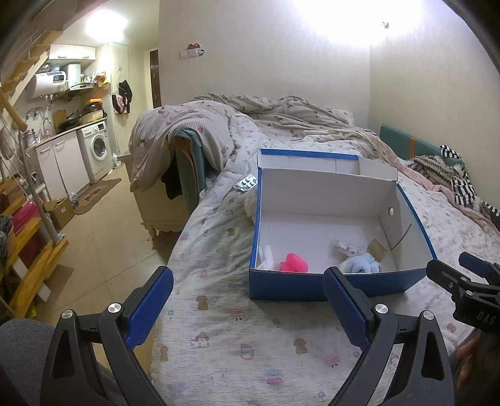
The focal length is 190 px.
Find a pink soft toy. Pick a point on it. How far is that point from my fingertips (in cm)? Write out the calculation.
Where the fingertips would meet: at (247, 262), depth ≈ 13.1 cm
Pink soft toy: at (294, 264), depth ≈ 32.7 cm
Forward = object depth - fingertip depth = 32.7 - 13.1 = 19.6 cm
Right of the fingertips ≈ 8.3 cm
Down from the fingertips ≈ 5.7 cm
Straight-line distance = sqrt(forward^2 + right^2 + down^2) = sqrt(19.6^2 + 8.3^2 + 5.7^2) = 22.0 cm
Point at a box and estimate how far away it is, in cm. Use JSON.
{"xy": [315, 198], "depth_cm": 42.5}
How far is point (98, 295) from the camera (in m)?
0.769
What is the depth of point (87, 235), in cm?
118.7
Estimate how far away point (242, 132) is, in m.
1.044
